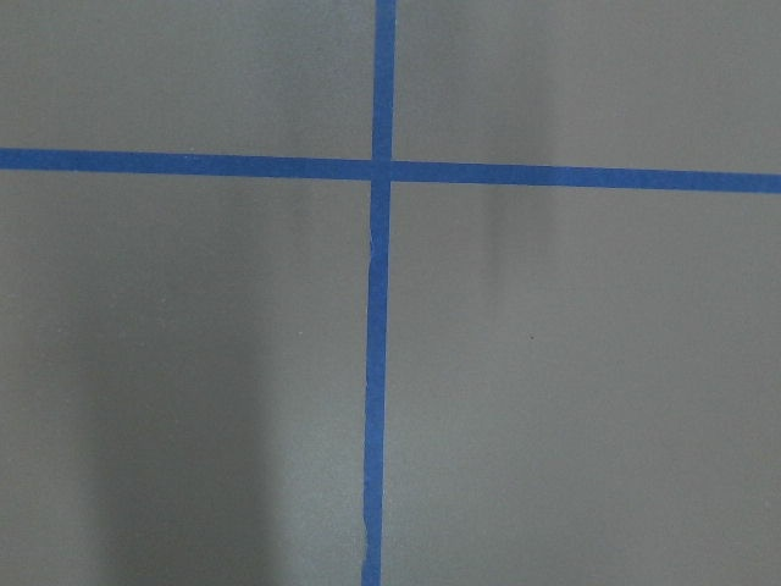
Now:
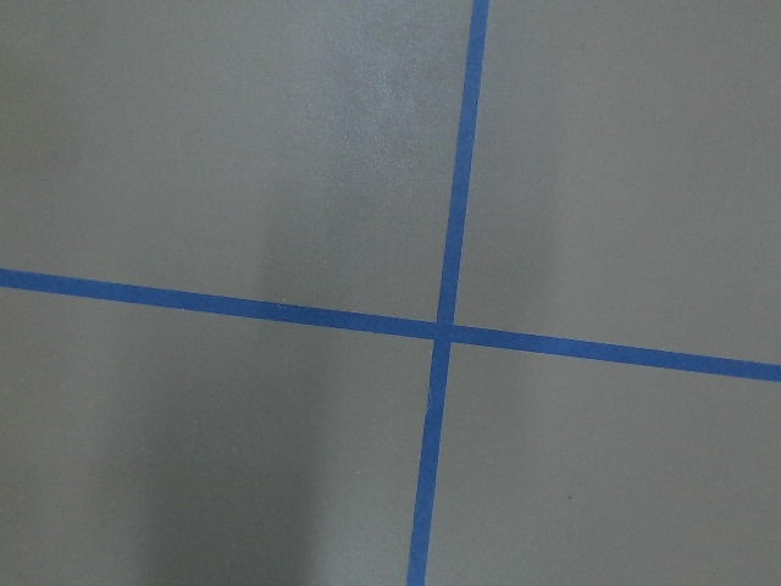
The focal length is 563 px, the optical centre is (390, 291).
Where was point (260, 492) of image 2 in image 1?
[197, 363]
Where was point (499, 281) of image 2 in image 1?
[440, 105]
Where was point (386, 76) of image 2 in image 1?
out of view
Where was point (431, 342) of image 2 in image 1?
[368, 183]
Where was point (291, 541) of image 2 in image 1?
[237, 410]
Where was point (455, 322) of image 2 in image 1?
[394, 158]
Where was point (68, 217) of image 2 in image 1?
out of view
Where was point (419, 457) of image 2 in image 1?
[366, 310]
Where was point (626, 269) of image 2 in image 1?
[586, 77]
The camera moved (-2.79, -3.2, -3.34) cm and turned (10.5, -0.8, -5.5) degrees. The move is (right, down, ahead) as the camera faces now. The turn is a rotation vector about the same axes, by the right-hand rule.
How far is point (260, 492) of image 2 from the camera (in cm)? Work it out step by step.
In image 1: (197, 363)
Lens distortion: small
With the camera's turn undone = (197, 363) rotated by (-10.5, 0.8, 5.5) degrees = (187, 451)
Disparity in x = 187 − 260 = -73 px
Pixels from centre = 187 − 390 = -203 px
Depth = (focal length × move right − pixels from centre × move ahead) ÷ disparity = (563 × (-2.79) − (-203) × (-3.34)) ÷ (-73) = (-1570.77 − 678.02) ÷ (-73) = -2248.79 ÷ (-73) = 30.8 cm
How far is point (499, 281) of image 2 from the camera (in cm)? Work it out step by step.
In image 1: (440, 105)
Lens distortion: small
With the camera's turn undone = (440, 105) rotated by (-10.5, 0.8, 5.5) degrees = (458, 219)
Disparity in y = 219 − 281 = -62 px
Pixels from centre = 219 − 291 = -72 px
Depth = (focal length × move down − pixels from centre × move ahead) ÷ disparity = (563 × (-3.2) − (-72) × (-3.34)) ÷ (-62) = (-1801.6 − 240.48) ÷ (-62) = -2042.08 ÷ (-62) = 32.9 cm
